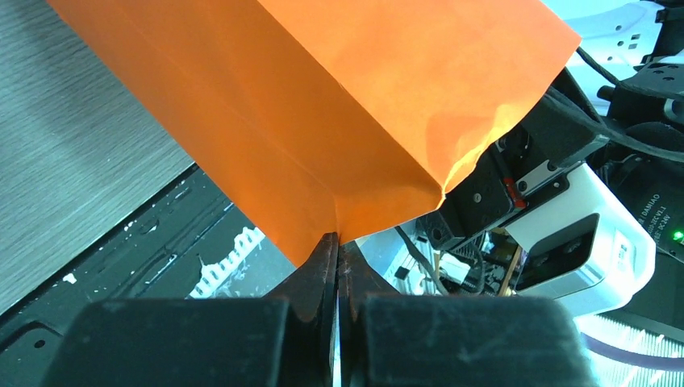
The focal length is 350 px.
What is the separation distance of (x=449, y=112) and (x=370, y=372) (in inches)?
3.65

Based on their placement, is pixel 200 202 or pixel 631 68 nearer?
pixel 200 202

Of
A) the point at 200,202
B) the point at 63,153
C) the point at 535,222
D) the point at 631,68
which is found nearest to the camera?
the point at 535,222

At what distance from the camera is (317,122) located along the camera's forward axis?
0.114 m

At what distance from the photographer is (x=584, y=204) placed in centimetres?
16.8

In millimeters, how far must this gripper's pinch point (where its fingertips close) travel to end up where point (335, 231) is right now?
13

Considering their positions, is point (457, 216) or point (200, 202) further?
point (200, 202)

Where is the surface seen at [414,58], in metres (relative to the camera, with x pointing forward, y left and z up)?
(0.108, -0.022, 0.043)

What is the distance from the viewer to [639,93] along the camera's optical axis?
0.236 metres

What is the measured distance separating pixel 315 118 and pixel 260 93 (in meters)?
0.024

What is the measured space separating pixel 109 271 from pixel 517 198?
0.317 m

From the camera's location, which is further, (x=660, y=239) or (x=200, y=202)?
(x=200, y=202)

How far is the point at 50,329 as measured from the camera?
0.266m

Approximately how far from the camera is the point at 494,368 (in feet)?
0.097

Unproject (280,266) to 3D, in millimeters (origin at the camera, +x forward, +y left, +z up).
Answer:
(465, 82, -94)

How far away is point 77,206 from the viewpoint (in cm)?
26.2

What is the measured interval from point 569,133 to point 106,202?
31.7 cm

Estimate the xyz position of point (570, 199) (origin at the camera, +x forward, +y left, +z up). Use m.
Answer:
(0.173, -0.115, -0.002)

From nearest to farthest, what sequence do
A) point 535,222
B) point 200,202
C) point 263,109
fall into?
point 263,109
point 535,222
point 200,202

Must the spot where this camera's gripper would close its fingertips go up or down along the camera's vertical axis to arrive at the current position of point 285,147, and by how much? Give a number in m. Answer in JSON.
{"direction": "up", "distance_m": 0.036}

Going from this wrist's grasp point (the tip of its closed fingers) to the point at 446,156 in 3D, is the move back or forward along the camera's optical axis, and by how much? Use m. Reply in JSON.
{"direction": "back", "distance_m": 0.045}

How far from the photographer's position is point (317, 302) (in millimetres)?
74

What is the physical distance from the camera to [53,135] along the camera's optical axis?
0.240 meters

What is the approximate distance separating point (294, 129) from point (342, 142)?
0.77 inches

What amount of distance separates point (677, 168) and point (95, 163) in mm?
382

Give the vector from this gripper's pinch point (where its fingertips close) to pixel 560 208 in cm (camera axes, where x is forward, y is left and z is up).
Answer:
(2.8, -11.5, 1.1)

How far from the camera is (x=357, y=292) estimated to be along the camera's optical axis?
0.266ft
